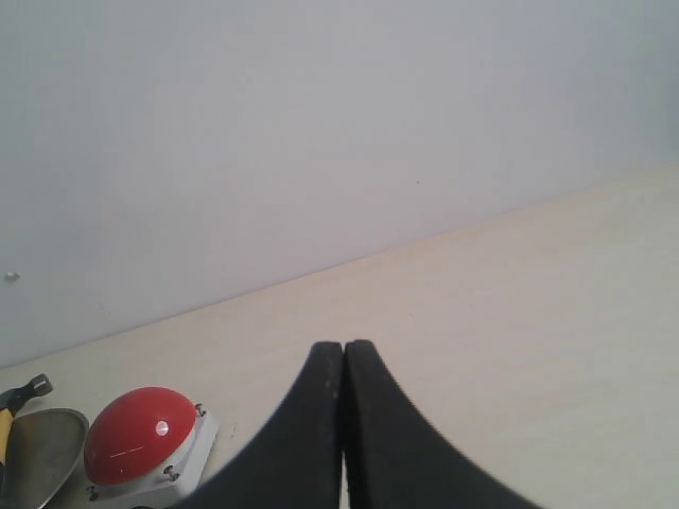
### Would the red button at column 139, row 433 be more than 60cm from the camera in this shot? (yes/no)
No

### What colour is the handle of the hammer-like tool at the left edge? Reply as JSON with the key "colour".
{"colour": "yellow and black"}

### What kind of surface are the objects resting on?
A pale, light wood-like tabletop

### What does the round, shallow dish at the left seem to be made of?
It seems to be made of dull grey metal.

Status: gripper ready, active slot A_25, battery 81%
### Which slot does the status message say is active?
A_25

